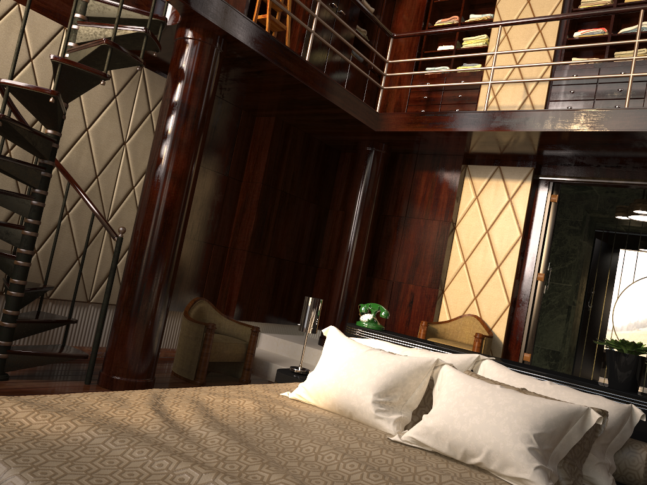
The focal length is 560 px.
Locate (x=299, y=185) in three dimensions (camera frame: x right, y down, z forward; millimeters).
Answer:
(-231, -538, 5327)

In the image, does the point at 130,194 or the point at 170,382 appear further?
the point at 130,194

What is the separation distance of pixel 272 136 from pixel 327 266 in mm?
1459

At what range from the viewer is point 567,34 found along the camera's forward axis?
4885mm

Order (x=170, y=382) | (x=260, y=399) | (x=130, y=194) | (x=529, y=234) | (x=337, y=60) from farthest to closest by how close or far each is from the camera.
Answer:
(x=337, y=60), (x=529, y=234), (x=130, y=194), (x=170, y=382), (x=260, y=399)

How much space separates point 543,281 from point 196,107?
3145 millimetres

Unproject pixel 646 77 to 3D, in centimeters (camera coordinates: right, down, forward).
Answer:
(254, -130, 440)

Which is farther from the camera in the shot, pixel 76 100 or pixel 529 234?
pixel 529 234

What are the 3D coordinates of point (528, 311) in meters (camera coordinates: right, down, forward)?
(1.72, 0.58, 4.70)

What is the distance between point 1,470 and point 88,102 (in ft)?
10.6

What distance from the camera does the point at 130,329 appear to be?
326cm

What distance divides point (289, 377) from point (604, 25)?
4.31 m

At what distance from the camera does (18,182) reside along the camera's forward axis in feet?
11.5

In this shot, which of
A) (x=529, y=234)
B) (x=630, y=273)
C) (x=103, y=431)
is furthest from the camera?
(x=630, y=273)

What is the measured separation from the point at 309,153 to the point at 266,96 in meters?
1.04

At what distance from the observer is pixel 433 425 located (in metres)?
1.77

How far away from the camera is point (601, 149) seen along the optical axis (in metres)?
4.13

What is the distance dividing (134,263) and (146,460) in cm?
221

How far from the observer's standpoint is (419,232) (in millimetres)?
5127

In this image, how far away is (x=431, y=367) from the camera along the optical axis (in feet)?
6.55

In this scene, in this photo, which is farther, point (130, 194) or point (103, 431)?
point (130, 194)

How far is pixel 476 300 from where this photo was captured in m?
4.83

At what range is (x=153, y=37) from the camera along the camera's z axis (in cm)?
309
